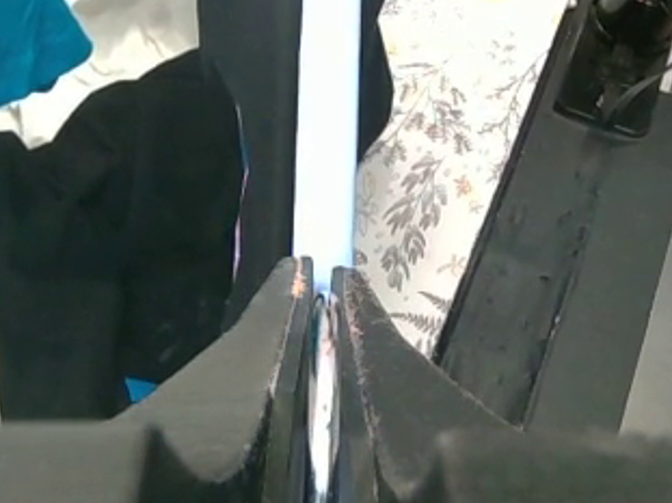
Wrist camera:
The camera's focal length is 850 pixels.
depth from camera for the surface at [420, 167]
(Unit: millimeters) 606 mm
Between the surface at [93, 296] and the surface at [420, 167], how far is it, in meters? 0.24 m
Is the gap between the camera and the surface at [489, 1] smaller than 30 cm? no
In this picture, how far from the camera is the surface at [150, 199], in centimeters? 52 cm
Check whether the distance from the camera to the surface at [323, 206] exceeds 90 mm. yes
